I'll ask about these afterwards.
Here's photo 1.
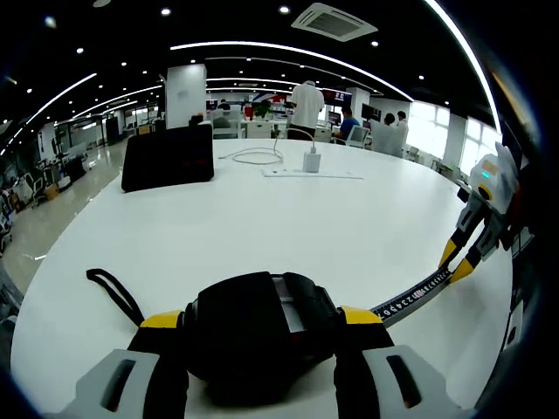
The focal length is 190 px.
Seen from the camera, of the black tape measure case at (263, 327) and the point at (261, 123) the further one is the point at (261, 123).
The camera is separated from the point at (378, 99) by 4.93 m.
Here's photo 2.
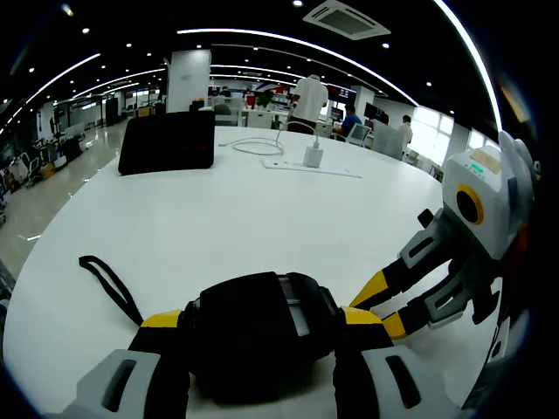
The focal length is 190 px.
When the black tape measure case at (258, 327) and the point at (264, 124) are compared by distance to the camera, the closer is the black tape measure case at (258, 327).
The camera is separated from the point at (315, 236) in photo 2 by 0.24 m.
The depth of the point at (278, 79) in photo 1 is 4.98 m.
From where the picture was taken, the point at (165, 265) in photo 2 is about 0.17 m away.
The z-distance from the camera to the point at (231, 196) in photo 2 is 0.29 m.
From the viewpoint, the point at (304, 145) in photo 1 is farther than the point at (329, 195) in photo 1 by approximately 0.50 m.
